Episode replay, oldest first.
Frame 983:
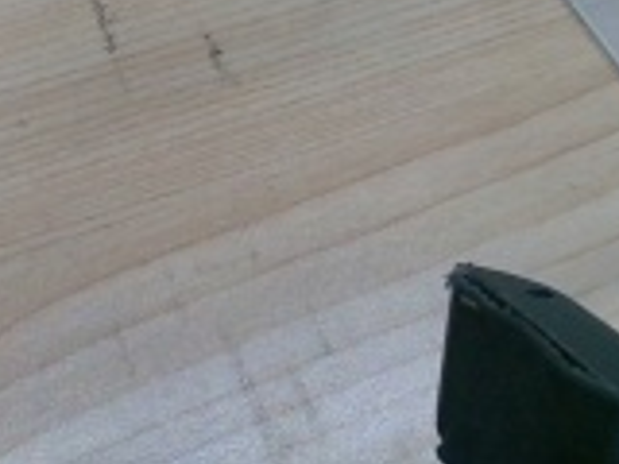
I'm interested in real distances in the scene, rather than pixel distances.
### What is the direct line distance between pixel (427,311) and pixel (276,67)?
About 6.2 cm, straight-line.

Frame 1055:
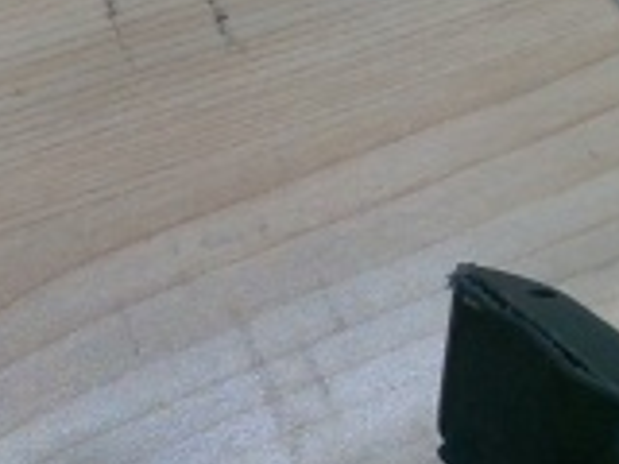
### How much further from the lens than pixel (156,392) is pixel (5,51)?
Roughly 2.9 cm.

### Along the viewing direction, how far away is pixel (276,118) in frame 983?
About 17.8 cm from the camera.

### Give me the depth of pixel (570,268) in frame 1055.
15.9 cm from the camera.

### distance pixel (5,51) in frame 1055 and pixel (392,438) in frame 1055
The distance is about 10.9 cm.

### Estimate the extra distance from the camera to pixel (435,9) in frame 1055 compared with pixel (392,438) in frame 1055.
Roughly 4.2 cm farther from the camera.

